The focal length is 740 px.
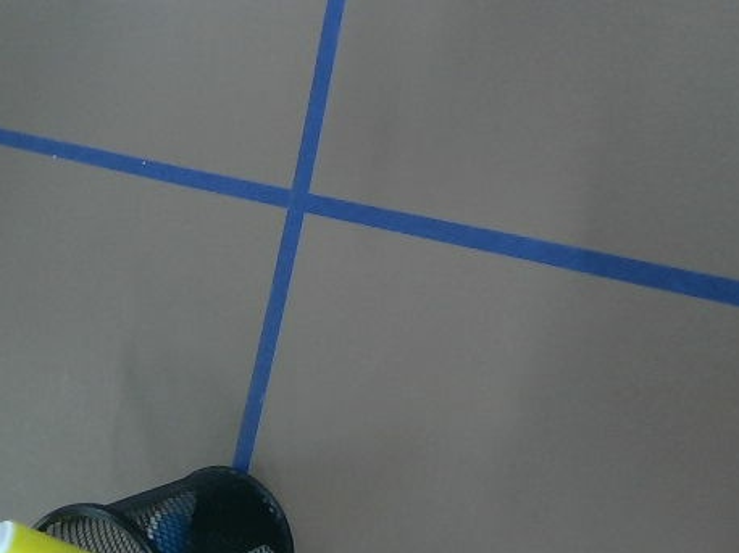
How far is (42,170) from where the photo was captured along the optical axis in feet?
1.47

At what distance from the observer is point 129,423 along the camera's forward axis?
0.42m

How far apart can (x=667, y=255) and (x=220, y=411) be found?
231mm

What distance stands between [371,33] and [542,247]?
13.4 centimetres

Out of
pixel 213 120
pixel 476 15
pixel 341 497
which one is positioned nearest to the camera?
pixel 476 15

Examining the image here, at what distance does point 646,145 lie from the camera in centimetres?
31.0

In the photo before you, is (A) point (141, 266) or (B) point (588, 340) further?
(A) point (141, 266)

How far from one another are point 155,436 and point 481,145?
0.23 meters

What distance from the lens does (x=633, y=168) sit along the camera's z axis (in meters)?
0.31

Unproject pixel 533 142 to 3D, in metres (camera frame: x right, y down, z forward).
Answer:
(0.072, -0.059, 0.329)

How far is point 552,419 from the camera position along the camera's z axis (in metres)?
0.32

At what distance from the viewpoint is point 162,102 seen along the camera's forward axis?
0.41 metres

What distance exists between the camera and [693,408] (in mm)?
301

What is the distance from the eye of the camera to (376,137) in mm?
358

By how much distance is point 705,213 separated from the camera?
301 millimetres

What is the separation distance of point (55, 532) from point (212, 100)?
0.744ft

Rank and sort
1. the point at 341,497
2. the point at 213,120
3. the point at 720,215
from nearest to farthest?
the point at 720,215 → the point at 341,497 → the point at 213,120

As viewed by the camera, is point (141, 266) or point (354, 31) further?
point (141, 266)

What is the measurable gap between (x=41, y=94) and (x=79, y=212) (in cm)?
8.2

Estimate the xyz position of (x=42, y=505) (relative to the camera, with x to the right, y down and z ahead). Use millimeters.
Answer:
(-195, 137, 441)

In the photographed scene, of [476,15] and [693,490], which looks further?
[476,15]

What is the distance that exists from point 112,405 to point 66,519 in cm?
11.1

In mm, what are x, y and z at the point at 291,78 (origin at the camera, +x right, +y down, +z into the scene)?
(-40, -102, 379)
